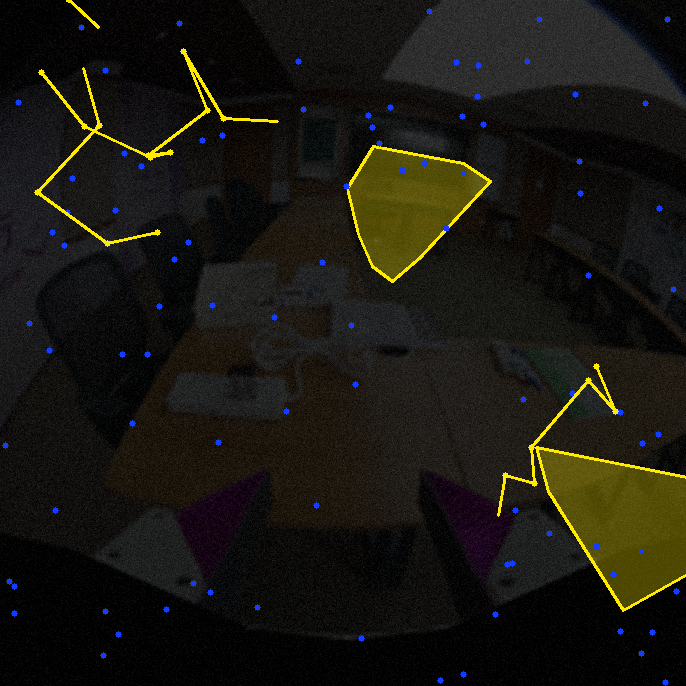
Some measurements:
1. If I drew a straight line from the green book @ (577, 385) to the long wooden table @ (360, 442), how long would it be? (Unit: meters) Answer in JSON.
{"result_m": 0.60}
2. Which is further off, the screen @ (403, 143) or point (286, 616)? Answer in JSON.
{"result": "screen @ (403, 143)"}
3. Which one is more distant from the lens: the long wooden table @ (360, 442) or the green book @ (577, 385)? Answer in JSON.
{"result": "green book"}
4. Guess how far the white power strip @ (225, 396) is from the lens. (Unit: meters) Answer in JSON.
{"result_m": 0.52}
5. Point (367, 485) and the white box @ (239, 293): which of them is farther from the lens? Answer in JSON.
{"result": "white box @ (239, 293)"}
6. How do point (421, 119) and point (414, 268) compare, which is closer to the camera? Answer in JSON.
{"result": "point (414, 268)"}
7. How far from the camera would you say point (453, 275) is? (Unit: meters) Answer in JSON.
{"result_m": 3.50}
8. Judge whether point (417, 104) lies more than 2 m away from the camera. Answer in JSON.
{"result": true}
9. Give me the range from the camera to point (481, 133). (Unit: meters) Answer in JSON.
{"result_m": 4.47}
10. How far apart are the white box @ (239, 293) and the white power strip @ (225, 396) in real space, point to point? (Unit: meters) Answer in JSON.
{"result_m": 0.35}
